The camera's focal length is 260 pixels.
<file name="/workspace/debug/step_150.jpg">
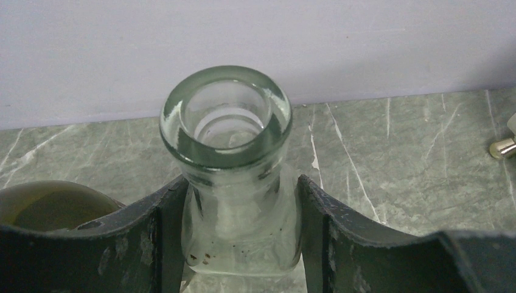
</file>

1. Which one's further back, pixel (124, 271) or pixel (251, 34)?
pixel (251, 34)
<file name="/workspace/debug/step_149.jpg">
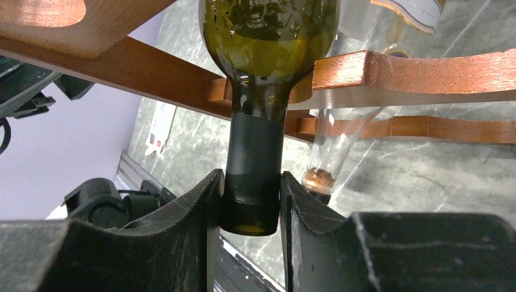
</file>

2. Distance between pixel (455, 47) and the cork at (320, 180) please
159 mm
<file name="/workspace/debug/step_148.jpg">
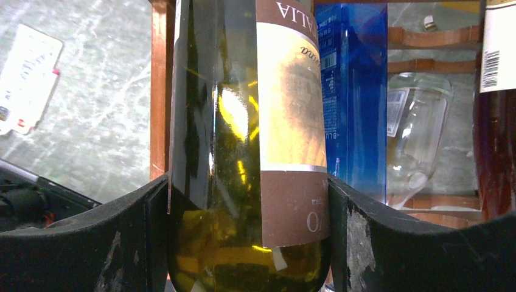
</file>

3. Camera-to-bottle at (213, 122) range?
106 mm
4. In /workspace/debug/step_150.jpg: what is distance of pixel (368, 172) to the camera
328 mm
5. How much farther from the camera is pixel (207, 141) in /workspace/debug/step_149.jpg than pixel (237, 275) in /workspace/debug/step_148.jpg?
356 mm
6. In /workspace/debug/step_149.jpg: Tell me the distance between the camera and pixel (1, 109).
236 mm
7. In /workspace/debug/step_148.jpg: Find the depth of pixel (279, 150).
106 mm
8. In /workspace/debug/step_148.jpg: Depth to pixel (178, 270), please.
101 mm
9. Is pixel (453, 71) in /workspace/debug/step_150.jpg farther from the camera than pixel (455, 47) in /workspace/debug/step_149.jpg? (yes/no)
yes
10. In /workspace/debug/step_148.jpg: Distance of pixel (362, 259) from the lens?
81 mm
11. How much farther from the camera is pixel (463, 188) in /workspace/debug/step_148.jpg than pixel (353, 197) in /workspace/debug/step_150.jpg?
105 mm
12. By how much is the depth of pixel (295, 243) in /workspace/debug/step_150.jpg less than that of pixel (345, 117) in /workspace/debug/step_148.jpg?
107 mm
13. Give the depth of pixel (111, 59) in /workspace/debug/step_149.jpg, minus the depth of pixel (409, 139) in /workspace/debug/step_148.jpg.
-222 mm
